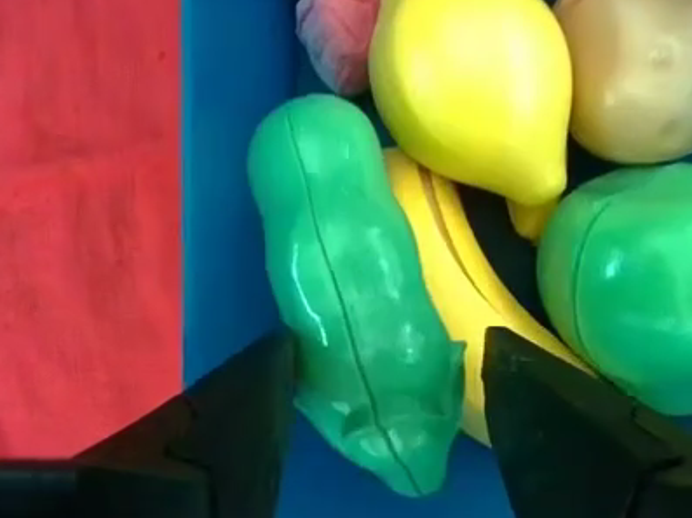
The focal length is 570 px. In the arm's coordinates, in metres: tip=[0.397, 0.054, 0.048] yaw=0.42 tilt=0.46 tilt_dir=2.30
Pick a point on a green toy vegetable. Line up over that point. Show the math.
Green toy vegetable: pixel (379, 395)
Spot straight below the gripper: (392, 354)
Error right in the picture: about -0.002 m
Error up in the picture: about -0.007 m
Picture right, in the arm's axes = (cos(yaw), sin(yaw)) = (cos(0.42), sin(0.42)) = (0.913, 0.408)
Picture up, in the arm's axes = (-sin(yaw), cos(yaw)) = (-0.408, 0.913)
Move = error right * picture right + error up * picture up = -0.002 * (0.913, 0.408) + (-0.007) * (-0.408, 0.913) = (0.001, -0.007) m
New position = tip + move = (0.397, 0.054) + (0.001, -0.007) = (0.398, 0.047) m
Distance to move = sqrt(0.001^2 + (-0.007)^2) = 0.007 m
Lined up before moving (within 0.02 m)? 0.007 < 0.02, so yes
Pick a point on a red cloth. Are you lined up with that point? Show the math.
Red cloth: pixel (39, 14)
Spot straight below the gripper: (392, 354)
Error right in the picture: about -0.114 m
Error up in the picture: about 0.103 m
Picture right, in the arm's axes = (cos(yaw), sin(yaw)) = (cos(0.42), sin(0.42)) = (0.913, 0.408)
Picture up, in the arm's axes = (-sin(yaw), cos(yaw)) = (-0.408, 0.913)
Move = error right * picture right + error up * picture up = -0.114 * (0.913, 0.408) + 0.103 * (-0.408, 0.913) = (-0.146, 0.048) m
New position = tip + move = (0.397, 0.054) + (-0.146, 0.048) = (0.251, 0.102) m
Distance to move = sqrt((-0.146)^2 + 0.048^2) = 0.154 m
Lined up (within 0.02 m)? 0.154 >= 0.02, so no
